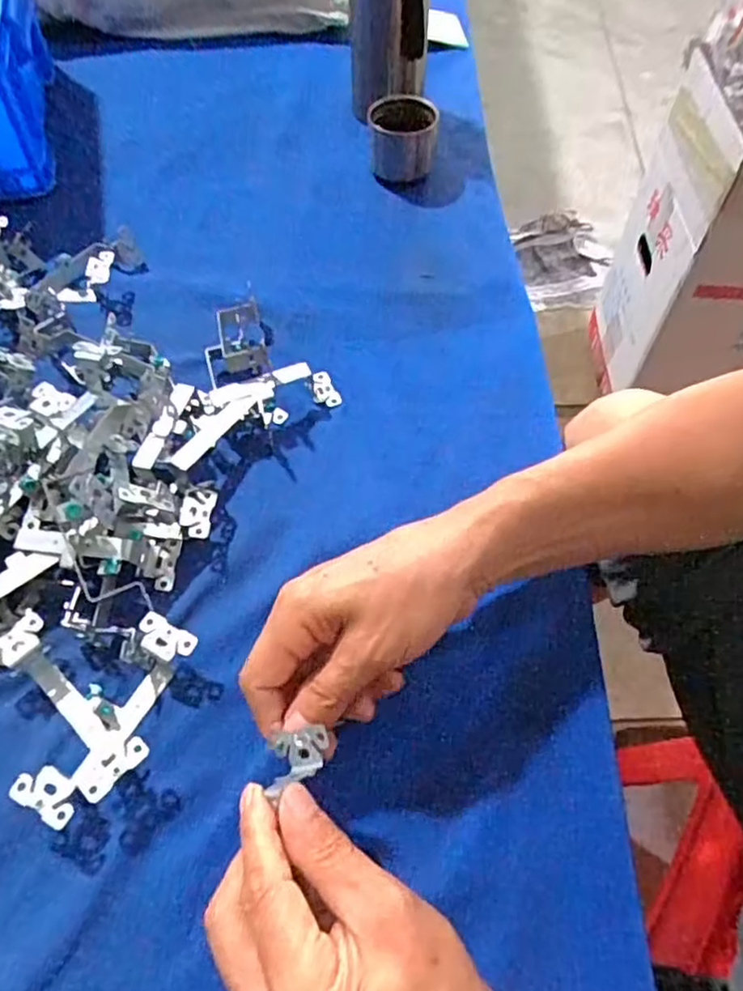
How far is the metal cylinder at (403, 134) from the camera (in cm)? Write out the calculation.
Edges: (404, 94), (404, 185)
Actual size ≈ 8.6 cm
Size in pixels = 185 − 94 = 91 px
Focal length ≈ 650 px
Depth = focal length × actual size ÷ size in pixels = 650 × 8.6 ÷ 91 = 61.4 cm
